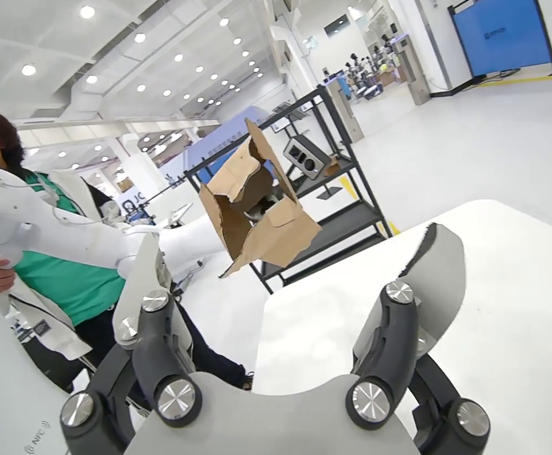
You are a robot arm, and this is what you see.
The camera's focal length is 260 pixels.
In this image, which is closer: pixel (59,128) or pixel (107,39)? Answer: pixel (107,39)
camera to pixel (157,146) distance pls
Report lengths in m. Digits only. Answer: 5.31
Depth reading at pixel (290,355)? Report lengths in m. Digits only. Answer: 0.51
Estimate how far from the lens pixel (315,65) is. Report lengths in m. Digits only. Answer: 5.55
What's the distance from my viewpoint to pixel (433,1)? Report lengths in m. Digits only. Answer: 3.34
what is distance of pixel (427,212) to the camera
Report lengths in m. Digits only. Answer: 1.83
How far from pixel (290,355) is pixel (59,128)? Report lengths in m. Digits only. Answer: 5.67
